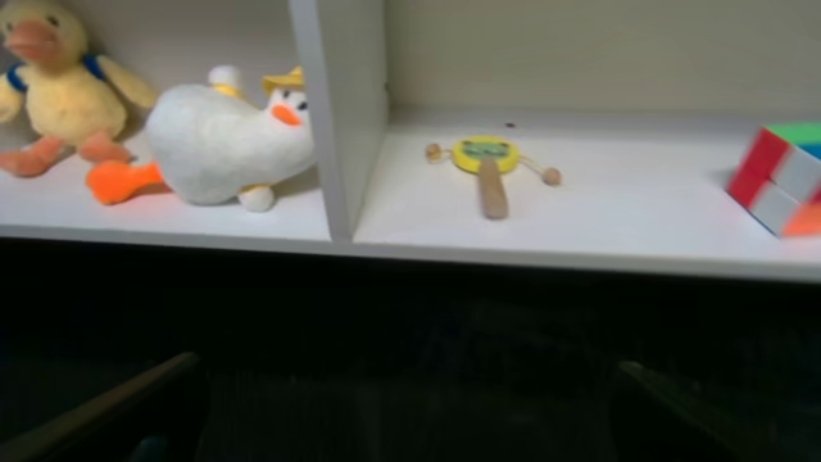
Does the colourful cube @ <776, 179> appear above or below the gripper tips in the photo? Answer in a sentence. The colourful cube @ <776, 179> appears above the gripper tips in the photo.
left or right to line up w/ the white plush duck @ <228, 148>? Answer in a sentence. The lateral correction needed for the white plush duck @ <228, 148> is to the left.
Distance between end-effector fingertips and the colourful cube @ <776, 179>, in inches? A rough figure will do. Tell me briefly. The colourful cube @ <776, 179> lies roughly 11 in from the fingertips.
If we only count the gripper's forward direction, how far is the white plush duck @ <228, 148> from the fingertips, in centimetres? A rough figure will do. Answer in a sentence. Measured along the approach axis, the fingertips are short of the white plush duck @ <228, 148> by 18 cm.
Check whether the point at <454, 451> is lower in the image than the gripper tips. Yes.
